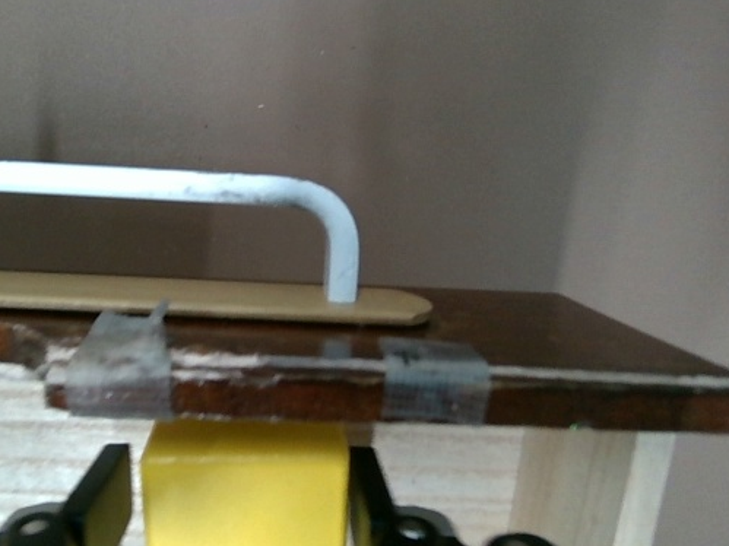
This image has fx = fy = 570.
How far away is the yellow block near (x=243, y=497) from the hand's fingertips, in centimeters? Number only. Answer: 3.9
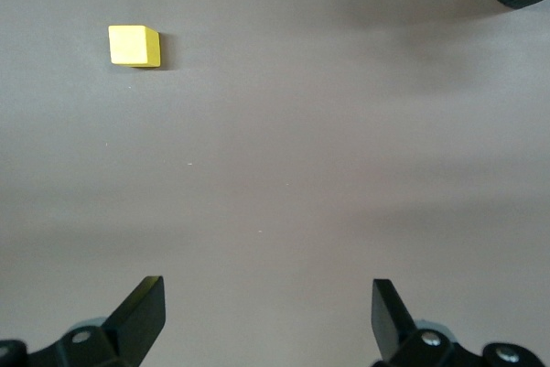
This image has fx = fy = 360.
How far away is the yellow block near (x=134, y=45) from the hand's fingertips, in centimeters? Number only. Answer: 42.0
